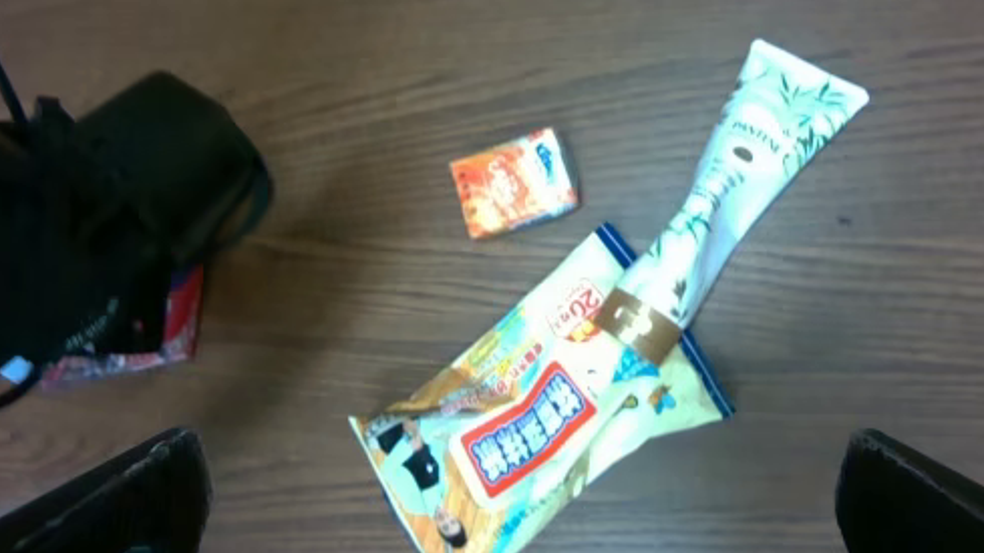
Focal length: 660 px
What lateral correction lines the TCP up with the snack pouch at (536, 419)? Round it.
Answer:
right by 0.01 metres
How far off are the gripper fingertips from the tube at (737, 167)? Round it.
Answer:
around 0.31 metres
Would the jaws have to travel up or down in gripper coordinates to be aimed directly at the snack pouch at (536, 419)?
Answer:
down
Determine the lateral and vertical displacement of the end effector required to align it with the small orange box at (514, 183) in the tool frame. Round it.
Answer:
left by 0.01 metres and down by 0.08 metres
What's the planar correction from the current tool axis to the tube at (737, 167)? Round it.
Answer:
right by 0.12 metres and down by 0.05 metres
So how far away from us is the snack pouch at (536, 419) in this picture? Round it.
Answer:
around 0.40 metres
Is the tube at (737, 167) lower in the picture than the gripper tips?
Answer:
no
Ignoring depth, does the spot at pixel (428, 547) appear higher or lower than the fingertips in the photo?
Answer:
lower
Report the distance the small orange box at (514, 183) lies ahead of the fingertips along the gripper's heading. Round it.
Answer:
around 0.32 metres
